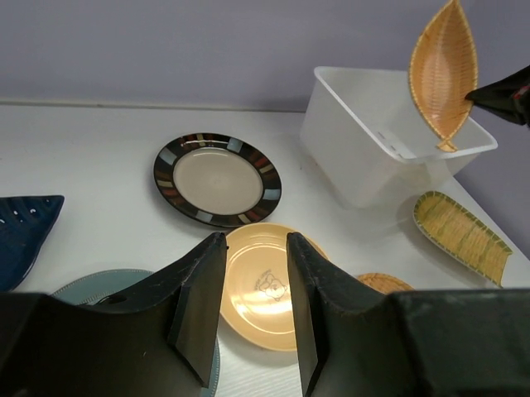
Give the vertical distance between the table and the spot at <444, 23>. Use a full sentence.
Relative to the table, the height of the spot at <444, 23> is 32 centimetres.

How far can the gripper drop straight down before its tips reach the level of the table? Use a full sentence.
The fingertips are 30 centimetres off the table.

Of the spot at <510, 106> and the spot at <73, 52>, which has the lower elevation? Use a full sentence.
The one that's lower is the spot at <73, 52>.

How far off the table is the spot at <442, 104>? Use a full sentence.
The spot at <442, 104> is 24 centimetres above the table.

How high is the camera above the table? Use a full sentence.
The lens's height over the table is 42 centimetres.

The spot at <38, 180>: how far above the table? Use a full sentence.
Relative to the table, the height of the spot at <38, 180> is 0 centimetres.

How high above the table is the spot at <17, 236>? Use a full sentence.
Relative to the table, the height of the spot at <17, 236> is 3 centimetres.

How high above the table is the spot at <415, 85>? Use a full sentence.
Relative to the table, the height of the spot at <415, 85> is 24 centimetres.

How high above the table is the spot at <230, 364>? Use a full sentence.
Relative to the table, the height of the spot at <230, 364> is 0 centimetres.

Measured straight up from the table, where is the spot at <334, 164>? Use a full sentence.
The spot at <334, 164> is 6 centimetres above the table.

